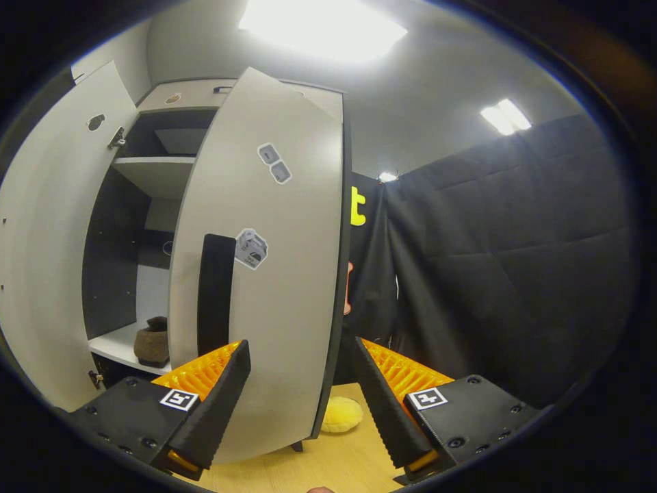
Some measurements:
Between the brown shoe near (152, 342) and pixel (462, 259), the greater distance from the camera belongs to pixel (462, 259).
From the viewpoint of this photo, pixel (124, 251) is 39.9 centimeters away.
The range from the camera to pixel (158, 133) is 38.8 centimeters.
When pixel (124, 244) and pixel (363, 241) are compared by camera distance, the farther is pixel (363, 241).
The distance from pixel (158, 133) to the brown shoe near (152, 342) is 60.2 centimeters.
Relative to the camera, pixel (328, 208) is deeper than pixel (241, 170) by 8.4 centimeters.
